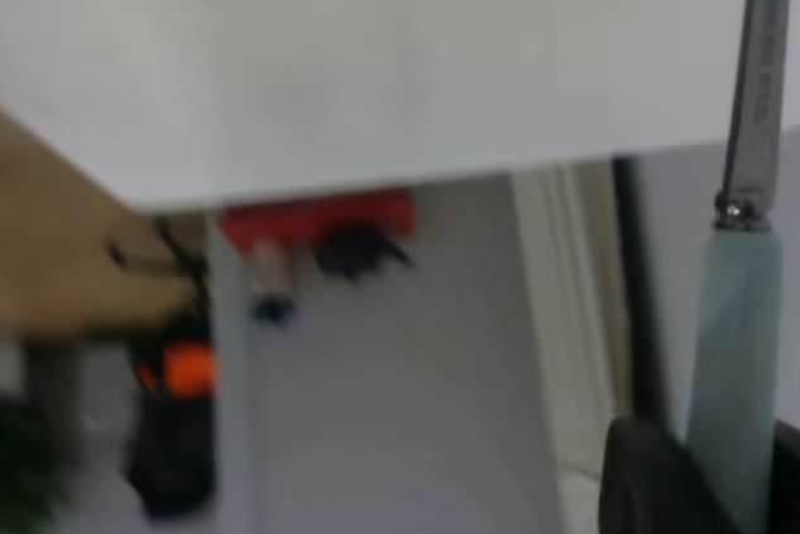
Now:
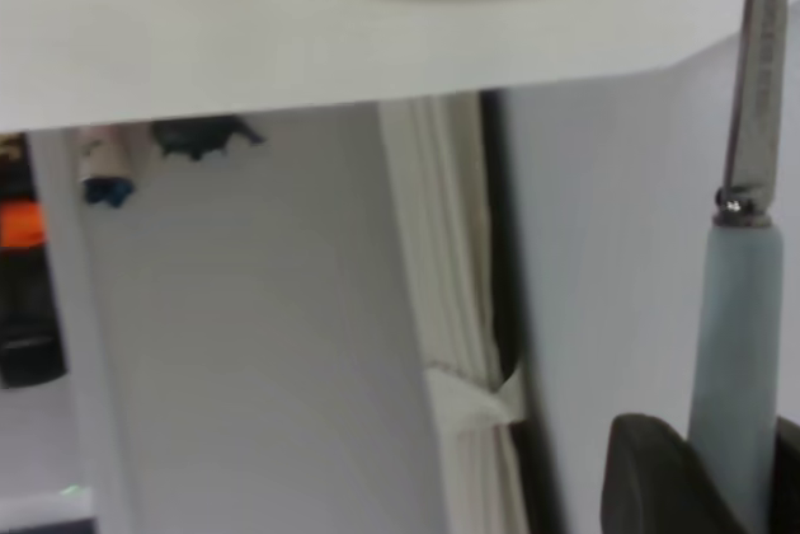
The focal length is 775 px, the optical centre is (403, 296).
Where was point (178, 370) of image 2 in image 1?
[325, 481]
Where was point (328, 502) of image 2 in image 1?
out of view
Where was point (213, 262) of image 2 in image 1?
[362, 377]
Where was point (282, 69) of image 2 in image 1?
[434, 122]
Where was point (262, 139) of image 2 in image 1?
[412, 262]
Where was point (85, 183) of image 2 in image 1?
[253, 299]
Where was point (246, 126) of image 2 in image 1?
[397, 248]
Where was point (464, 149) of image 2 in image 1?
[602, 257]
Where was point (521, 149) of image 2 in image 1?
[659, 251]
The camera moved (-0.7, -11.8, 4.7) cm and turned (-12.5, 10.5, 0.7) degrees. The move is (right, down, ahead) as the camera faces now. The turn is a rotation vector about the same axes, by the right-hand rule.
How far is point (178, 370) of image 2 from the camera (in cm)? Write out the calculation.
Same point in image 1: (325, 481)
Lens distortion: small
Without the rotation = (325, 481) rotated by (12.5, -10.5, -0.7) degrees = (182, 313)
Disparity in y = 313 - 370 = -57 px
Pixels from centre = 313 - 296 = 17 px
Depth = (focal length * move down - pixels from centre * move ahead) / disparity = (775 * (-11.8) - 17 * 4.7) / (-57) = (-9145 - 79.9) / (-57) = -9224.9 / (-57) = 161.8 cm
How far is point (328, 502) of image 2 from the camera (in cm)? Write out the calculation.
Same point in image 1: out of view, so can't triangulate
Depth by eye ≈ 165.1 cm
